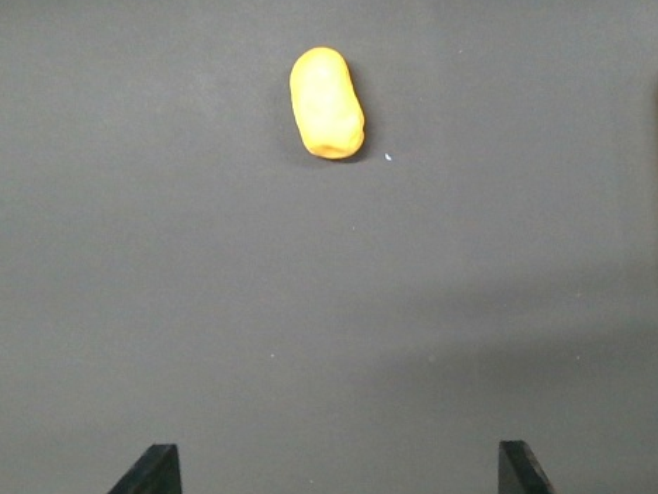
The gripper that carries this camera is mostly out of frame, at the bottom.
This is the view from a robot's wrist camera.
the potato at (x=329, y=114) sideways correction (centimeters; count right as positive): -2.9
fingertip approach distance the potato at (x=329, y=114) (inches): 12.2
